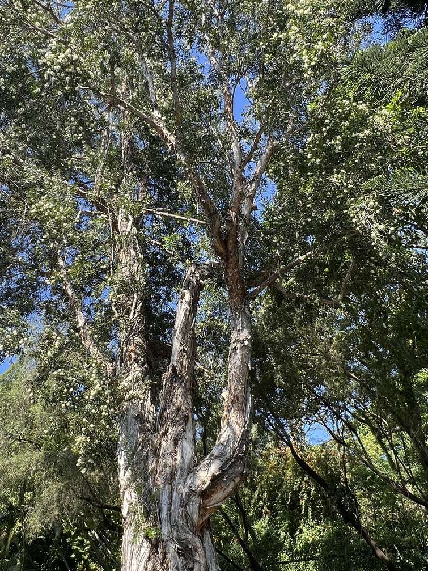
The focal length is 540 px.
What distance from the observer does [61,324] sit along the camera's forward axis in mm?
8551

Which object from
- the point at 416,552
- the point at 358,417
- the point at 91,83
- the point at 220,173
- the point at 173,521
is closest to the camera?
the point at 173,521

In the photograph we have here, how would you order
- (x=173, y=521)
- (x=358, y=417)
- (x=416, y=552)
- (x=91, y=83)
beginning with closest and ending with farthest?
(x=173, y=521) < (x=91, y=83) < (x=358, y=417) < (x=416, y=552)

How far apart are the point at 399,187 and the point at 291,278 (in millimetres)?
2906

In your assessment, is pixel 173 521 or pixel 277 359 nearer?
pixel 173 521

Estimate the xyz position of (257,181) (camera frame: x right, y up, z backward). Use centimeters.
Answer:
(56, 141, -727)

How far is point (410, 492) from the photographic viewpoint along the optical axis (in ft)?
34.5

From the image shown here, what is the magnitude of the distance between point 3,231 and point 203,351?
4130 millimetres

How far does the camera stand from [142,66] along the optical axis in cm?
817

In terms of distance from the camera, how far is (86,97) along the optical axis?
27.8 ft

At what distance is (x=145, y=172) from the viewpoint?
9.35 m

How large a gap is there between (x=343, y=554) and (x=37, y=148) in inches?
467

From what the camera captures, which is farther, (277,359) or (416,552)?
(416,552)

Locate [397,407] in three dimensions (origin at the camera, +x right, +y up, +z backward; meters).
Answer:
(2.97, -1.99, -9.10)

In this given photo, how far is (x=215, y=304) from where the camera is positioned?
970 cm

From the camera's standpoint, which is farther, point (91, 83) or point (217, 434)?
point (217, 434)

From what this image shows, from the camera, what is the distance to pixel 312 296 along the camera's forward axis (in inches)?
338

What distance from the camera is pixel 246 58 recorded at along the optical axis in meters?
7.46

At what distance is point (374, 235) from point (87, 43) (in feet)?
14.8

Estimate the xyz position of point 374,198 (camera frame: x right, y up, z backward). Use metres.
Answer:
(1.95, 1.08, -6.77)

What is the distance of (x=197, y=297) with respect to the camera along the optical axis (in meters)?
7.54

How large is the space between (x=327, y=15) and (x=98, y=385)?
554 centimetres

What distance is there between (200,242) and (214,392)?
2.96 m
